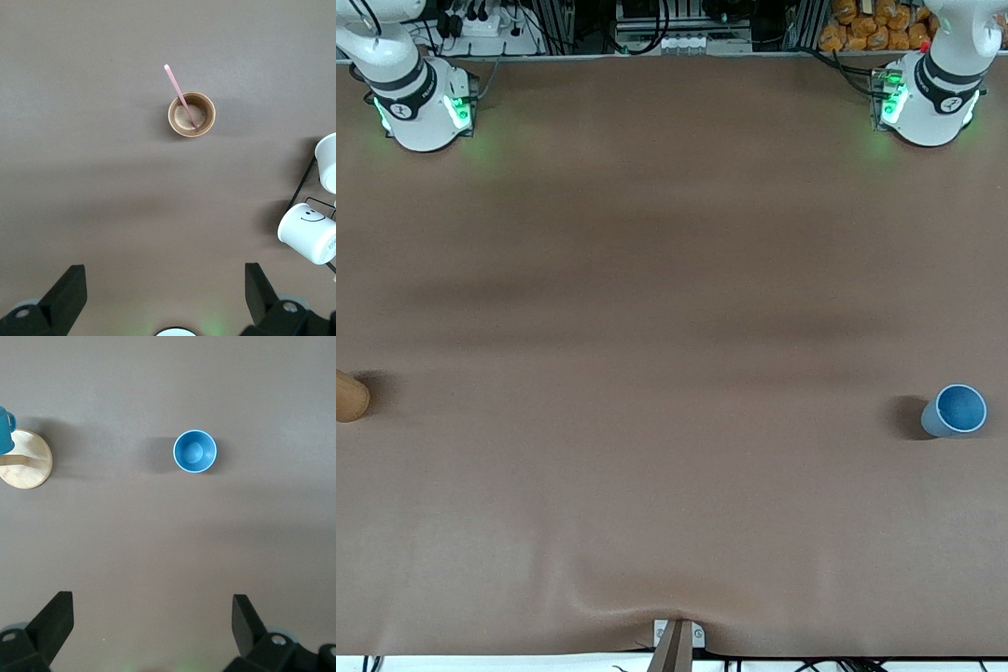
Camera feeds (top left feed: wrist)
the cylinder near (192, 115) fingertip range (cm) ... 44.6
